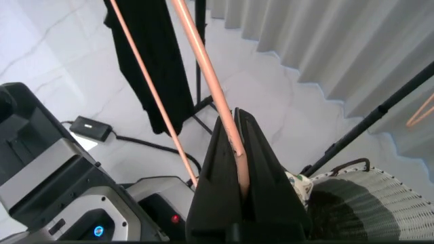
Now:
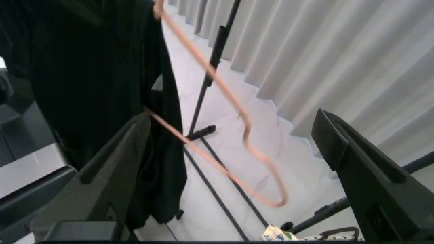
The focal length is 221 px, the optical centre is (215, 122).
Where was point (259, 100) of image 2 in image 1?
[261, 54]
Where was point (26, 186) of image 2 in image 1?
[49, 177]
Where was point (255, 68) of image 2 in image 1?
[250, 20]
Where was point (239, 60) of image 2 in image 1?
[231, 18]
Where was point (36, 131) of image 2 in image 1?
[45, 131]
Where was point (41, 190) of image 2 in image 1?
[62, 177]
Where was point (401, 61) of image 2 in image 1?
out of view
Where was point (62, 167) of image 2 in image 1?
[73, 156]
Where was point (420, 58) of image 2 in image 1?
out of view
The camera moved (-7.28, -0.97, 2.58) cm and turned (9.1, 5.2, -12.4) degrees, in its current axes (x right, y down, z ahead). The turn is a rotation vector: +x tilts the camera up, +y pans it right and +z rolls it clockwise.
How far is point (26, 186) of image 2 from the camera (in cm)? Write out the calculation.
Match in image 1: (49, 177)
Lens distortion: small
Without the rotation = (49, 177) rotated by (-9.1, -5.2, 12.4) degrees = (-6, 177)
Parallax in x = -6 - 26 = -32 px
Pixels from centre = -6 - 215 = -221 px
Depth = (focal length * move right - pixels from centre * move ahead) / parallax = (221 * (-7.28) - (-221) * 2.58) / (-32) = (-1608.88 - (-570.18)) / (-32) = -1038.7 / (-32) = 32.5 cm
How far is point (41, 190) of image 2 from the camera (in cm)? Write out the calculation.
Match in image 1: (62, 177)
Lens distortion: small
Without the rotation = (62, 177) rotated by (-9.1, -5.2, 12.4) degrees = (9, 180)
Parallax in x = 9 - 41 = -32 px
Pixels from centre = 9 - 215 = -206 px
Depth = (focal length * move right - pixels from centre * move ahead) / parallax = (221 * (-7.28) - (-206) * 2.58) / (-32) = (-1608.88 - (-531.48)) / (-32) = -1077.4 / (-32) = 33.7 cm
